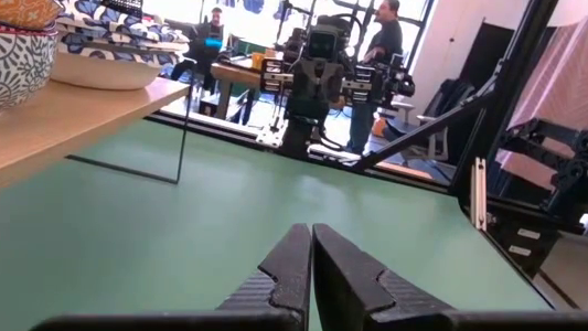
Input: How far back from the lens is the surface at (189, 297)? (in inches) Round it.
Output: That's 13 in.
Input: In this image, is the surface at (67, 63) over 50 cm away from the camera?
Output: no
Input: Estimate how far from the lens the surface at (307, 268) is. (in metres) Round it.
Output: Looks like 0.07 m.
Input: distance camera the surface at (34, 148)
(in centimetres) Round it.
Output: 20 cm from the camera.
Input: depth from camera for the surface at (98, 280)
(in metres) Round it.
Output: I'd estimate 0.31 m.
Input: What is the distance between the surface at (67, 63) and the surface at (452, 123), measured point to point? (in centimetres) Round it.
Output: I'd say 67 cm.
